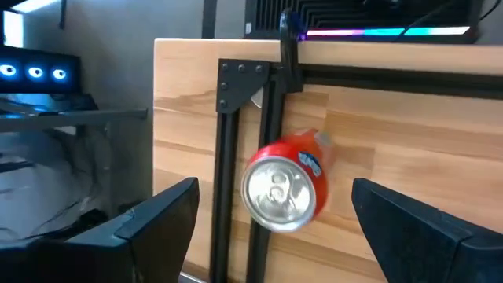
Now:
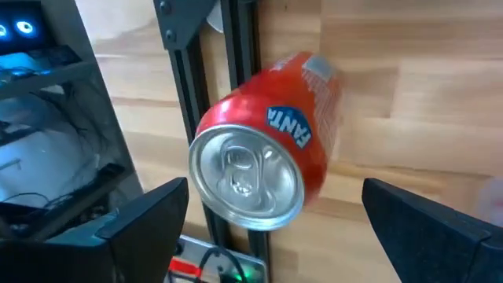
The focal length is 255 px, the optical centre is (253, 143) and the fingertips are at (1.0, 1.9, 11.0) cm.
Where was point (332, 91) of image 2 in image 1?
[331, 155]
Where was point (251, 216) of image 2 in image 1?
[275, 222]
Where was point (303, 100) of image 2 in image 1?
[317, 152]
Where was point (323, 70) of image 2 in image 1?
[326, 140]
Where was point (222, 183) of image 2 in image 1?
[261, 195]
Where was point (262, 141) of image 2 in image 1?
[295, 169]
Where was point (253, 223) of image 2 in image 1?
[278, 225]
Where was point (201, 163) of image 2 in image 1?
[250, 181]
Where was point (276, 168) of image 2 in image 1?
[299, 187]
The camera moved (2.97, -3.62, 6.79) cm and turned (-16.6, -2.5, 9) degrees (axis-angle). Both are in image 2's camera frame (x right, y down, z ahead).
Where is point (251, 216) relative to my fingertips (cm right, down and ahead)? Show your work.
Same point in image 1: (275, 222)
Lens distortion: small
Without the rotation = (275, 222) rotated by (16.6, 2.5, -9) degrees = (291, 141)
Shift in y = 141 − 216 = -75 px
Pixels from centre = 141 − 143 = -2 px
Depth = (focal length × move down − pixels from centre × move ahead) ÷ shift = (255 × (-3.62) − (-2) × 6.79) ÷ (-75) = (-923.1 − (-13.58)) ÷ (-75) = -909.52 ÷ (-75) = 12.1 cm
Right of the camera = (x − centre x) × depth ÷ focal length = (251 − 253) × 12.1 ÷ 255 = -0.1 cm
Down from the camera = (y − centre y) × depth ÷ focal length = (216 − 143) × 12.1 ÷ 255 = 3.5 cm
Offset = (right, down, depth) − fingertips = (-0.1, 3.5, 12.1) − (1.0, 1.9, 11.0) = (-1.1, 1.6, 1.1) cm
Is that point where the fingertips would close? no
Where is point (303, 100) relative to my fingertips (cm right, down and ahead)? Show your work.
Same point in image 1: (317, 152)
Lens distortion: small
Without the rotation = (317, 152) rotated by (16.6, 2.5, -9) degrees = (326, 65)
Shift in y = 65 − 100 = -35 px
Pixels from centre = 65 − 143 = -78 px
Depth = (focal length × move down − pixels from centre × move ahead) ÷ shift = (255 × (-3.62) − (-78) × 6.79) ÷ (-35) = (-923.1 − (-529.62)) ÷ (-35) = -393.48 ÷ (-35) = 11.2 cm
Right of the camera = (x − centre x) × depth ÷ focal length = (303 − 253) × 11.2 ÷ 255 = 2.2 cm
Down from the camera = (y − centre y) × depth ÷ focal length = (100 − 143) × 11.2 ÷ 255 = -1.9 cm
Offset = (right, down, depth) − fingertips = (2.2, -1.9, 11.2) − (1.0, 1.9, 11.0) = (1.2, -3.8, 0.2) cm
Is that point where the fingertips would close? no
